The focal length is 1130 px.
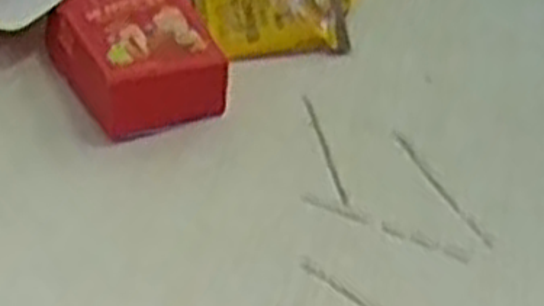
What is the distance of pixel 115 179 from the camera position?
1.900ft

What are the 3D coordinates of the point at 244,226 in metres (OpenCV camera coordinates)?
(-0.014, 0.037, 0.563)

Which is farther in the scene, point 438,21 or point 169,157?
point 438,21

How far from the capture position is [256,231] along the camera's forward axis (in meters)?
0.562

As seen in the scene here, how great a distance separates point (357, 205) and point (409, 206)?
0.026m

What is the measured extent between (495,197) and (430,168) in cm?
3.8

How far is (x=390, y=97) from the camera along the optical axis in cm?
65.8

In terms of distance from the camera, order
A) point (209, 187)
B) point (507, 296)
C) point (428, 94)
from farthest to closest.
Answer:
point (428, 94) > point (209, 187) > point (507, 296)

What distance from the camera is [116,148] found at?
601mm

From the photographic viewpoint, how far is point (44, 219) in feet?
1.830

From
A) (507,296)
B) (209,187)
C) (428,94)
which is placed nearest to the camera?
(507,296)

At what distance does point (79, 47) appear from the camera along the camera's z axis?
0.635m

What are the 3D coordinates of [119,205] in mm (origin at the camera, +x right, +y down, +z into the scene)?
(-76, 26, 565)

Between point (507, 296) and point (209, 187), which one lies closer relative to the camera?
point (507, 296)

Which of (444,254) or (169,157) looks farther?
(169,157)

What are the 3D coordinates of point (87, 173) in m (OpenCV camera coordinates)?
(-0.095, 0.010, 0.582)

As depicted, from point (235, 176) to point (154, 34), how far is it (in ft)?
0.324

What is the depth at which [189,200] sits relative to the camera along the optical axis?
57.7 cm

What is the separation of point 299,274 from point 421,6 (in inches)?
10.16

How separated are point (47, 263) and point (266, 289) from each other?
0.105m

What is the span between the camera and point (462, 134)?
61.6 centimetres

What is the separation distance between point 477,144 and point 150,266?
7.54 inches

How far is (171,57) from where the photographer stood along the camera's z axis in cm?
62.0
